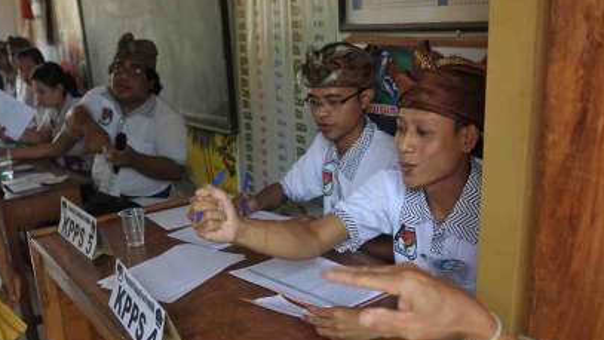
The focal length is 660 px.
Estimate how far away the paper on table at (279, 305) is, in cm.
134.4
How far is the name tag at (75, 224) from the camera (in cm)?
185.3
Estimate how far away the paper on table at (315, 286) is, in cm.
147.2
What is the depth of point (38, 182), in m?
3.15
